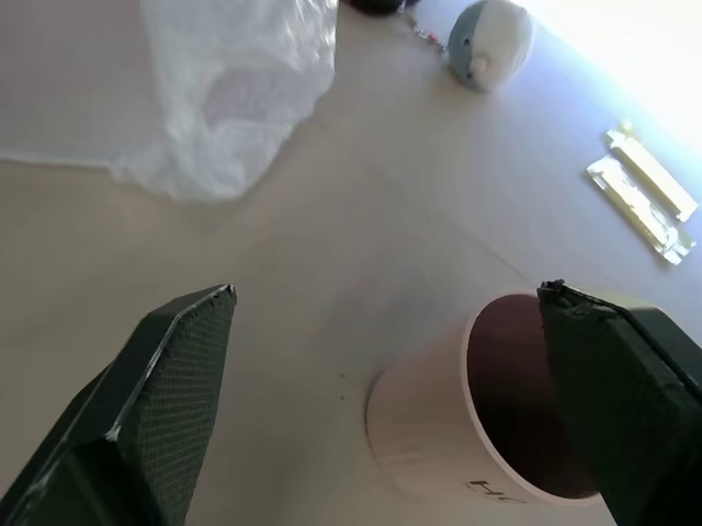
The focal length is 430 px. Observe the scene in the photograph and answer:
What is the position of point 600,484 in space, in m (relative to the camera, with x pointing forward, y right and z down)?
(0.075, 0.045, 0.039)

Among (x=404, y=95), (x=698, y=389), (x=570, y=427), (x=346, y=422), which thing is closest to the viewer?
(x=698, y=389)

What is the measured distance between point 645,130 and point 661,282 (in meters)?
0.235

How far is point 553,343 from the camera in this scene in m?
0.094

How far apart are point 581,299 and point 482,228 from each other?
0.256 m

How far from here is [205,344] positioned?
0.085 m

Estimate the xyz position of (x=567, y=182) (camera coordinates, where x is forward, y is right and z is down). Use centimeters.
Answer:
(40.8, 21.1, -7.6)

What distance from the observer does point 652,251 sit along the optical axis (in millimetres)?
407

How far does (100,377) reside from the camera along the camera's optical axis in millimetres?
65

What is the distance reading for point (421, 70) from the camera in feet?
1.311

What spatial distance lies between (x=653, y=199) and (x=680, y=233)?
0.142ft

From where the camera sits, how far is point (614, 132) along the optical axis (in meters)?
0.487

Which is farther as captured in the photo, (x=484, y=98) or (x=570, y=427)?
(x=484, y=98)

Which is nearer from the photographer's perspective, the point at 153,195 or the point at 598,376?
the point at 598,376

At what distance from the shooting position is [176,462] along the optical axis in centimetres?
6.8

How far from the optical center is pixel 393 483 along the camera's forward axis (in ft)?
0.673

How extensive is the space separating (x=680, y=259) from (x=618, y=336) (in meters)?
0.445
